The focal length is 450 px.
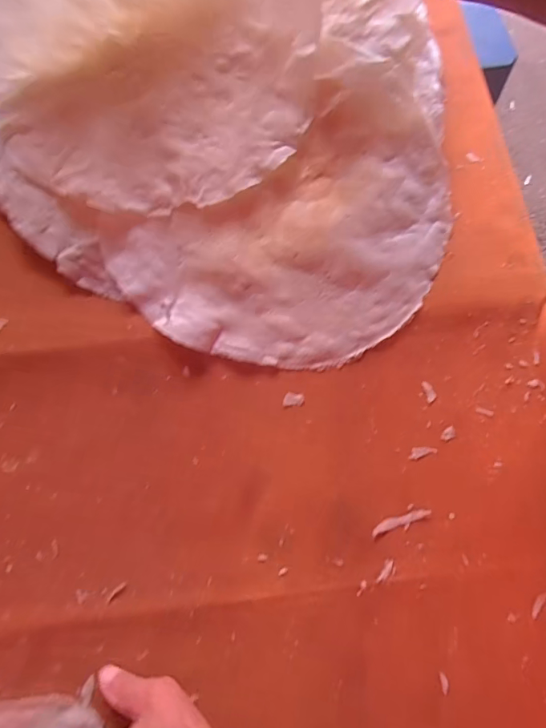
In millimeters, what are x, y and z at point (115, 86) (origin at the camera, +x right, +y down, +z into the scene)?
(-166, -294, 453)

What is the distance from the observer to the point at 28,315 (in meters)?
0.447

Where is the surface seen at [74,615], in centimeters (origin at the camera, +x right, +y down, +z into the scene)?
(-15.8, 19.9, 40.4)

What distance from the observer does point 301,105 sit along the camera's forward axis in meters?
0.442

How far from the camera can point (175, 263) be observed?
44.5 cm

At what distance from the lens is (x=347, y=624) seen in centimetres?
40.0

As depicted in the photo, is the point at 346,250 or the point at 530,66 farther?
the point at 530,66

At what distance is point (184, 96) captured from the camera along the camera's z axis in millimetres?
439

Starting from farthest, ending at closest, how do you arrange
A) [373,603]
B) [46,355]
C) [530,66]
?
[530,66]
[46,355]
[373,603]

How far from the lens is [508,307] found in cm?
44.2

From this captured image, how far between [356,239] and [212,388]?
20.3cm

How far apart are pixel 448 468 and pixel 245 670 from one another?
23.5 centimetres

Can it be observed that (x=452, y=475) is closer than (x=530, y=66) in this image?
Yes

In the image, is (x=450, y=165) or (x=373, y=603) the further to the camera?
(x=450, y=165)

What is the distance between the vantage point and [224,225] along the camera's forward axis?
439 millimetres

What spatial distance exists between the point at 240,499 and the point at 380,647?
0.164 m

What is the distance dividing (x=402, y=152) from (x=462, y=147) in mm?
80

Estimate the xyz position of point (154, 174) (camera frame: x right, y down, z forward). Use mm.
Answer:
(-118, -192, 440)

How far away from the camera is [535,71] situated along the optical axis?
1.432m

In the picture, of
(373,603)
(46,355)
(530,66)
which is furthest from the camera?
(530,66)

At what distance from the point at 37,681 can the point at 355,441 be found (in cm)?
31.1

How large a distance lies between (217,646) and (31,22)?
624mm

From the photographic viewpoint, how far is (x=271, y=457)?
1.394 feet
